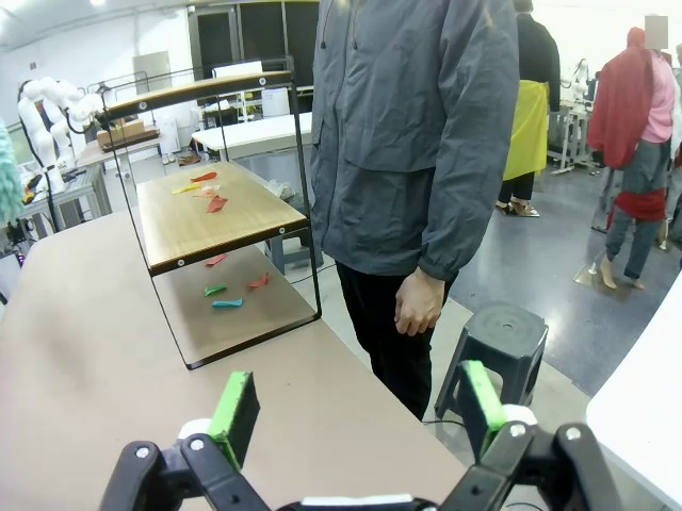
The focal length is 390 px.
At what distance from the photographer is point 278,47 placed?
256.56 inches

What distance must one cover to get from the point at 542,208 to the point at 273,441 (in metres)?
3.117

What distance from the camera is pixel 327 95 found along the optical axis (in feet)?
2.161

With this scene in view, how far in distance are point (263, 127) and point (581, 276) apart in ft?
6.800

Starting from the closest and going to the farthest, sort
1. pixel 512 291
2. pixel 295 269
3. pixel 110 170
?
pixel 512 291 → pixel 295 269 → pixel 110 170

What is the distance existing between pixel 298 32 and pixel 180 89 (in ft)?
24.933

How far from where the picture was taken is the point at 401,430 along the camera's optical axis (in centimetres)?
38.6

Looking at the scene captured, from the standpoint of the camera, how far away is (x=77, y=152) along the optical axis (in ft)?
8.682

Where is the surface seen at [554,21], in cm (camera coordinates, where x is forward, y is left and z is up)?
(394.7, -295.8, 338.9)

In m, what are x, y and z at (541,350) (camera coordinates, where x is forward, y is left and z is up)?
(1.156, -0.679, -0.287)

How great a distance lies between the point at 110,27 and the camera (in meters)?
4.233

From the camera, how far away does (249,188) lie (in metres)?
0.597

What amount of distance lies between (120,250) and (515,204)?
9.462 feet

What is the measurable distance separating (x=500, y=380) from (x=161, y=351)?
1.092 metres

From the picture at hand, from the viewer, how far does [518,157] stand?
2425 millimetres

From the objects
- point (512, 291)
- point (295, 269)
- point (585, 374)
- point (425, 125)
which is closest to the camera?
point (425, 125)

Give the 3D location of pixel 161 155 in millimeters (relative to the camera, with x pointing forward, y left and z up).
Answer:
(5426, 2830, 1736)

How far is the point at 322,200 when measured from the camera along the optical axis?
754 millimetres

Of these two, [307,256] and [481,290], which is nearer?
[481,290]

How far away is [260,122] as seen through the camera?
2.248 metres

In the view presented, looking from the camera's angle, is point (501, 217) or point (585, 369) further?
point (501, 217)

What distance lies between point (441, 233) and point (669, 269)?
8.195 ft

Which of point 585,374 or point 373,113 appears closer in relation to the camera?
point 373,113
